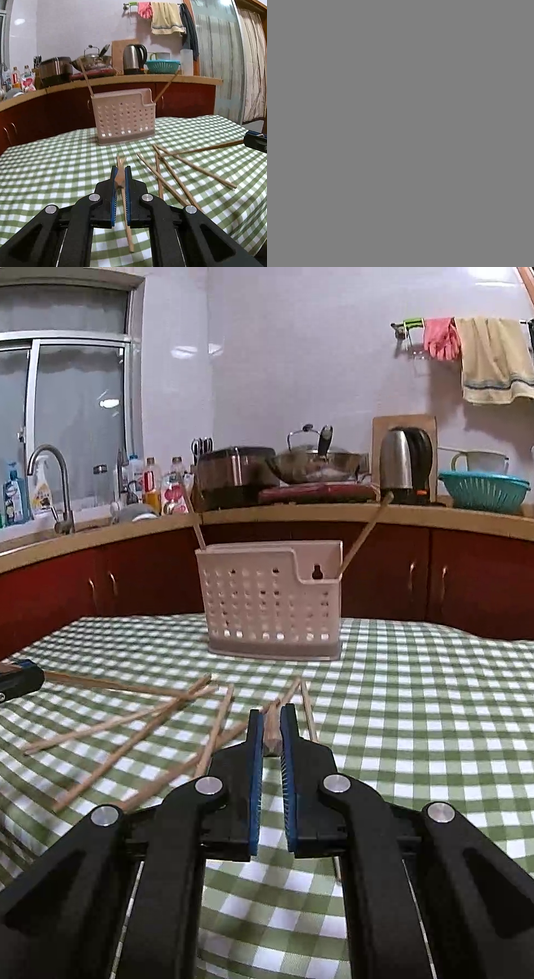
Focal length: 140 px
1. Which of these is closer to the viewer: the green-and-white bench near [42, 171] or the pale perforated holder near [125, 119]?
the green-and-white bench
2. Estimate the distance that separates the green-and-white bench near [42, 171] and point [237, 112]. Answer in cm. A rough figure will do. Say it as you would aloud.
two hundred two centimetres
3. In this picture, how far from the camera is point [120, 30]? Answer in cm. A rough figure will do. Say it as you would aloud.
one hundred five centimetres
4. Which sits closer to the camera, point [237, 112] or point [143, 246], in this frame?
point [143, 246]
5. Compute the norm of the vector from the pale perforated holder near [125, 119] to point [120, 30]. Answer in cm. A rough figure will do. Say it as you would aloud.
one hundred fifteen centimetres
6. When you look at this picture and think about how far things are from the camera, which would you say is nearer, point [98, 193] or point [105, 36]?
point [98, 193]
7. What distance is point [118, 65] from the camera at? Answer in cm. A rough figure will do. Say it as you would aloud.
one hundred sixteen centimetres
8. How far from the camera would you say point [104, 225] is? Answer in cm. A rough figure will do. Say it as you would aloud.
six centimetres
